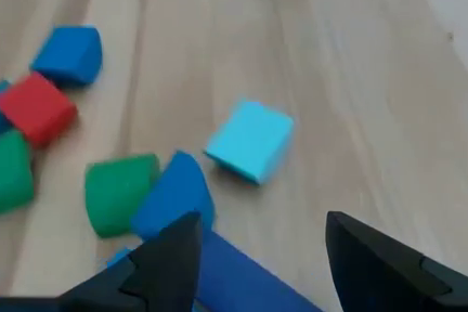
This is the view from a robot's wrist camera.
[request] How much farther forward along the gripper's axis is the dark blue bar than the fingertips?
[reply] Around 0.4 in to go.
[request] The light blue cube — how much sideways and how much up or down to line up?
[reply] Translate 0.0 in to the left and 0.3 in up.
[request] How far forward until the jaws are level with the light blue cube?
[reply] Looks like 2.5 in.
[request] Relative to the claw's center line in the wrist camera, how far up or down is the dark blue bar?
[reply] Shift 1.5 in down to line up.
